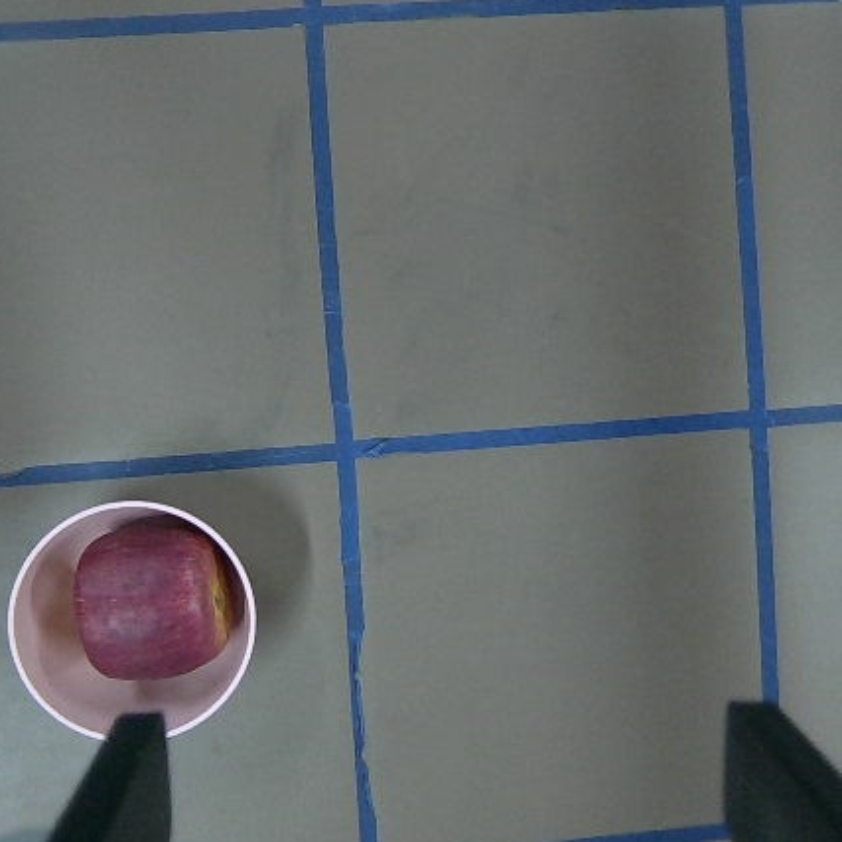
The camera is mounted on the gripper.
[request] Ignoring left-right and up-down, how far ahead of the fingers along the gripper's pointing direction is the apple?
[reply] 0.268 meters
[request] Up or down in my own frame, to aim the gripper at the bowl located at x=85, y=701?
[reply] Down
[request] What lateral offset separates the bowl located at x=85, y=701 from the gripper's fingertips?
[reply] Left by 0.162 meters
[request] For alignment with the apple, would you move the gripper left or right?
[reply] Left
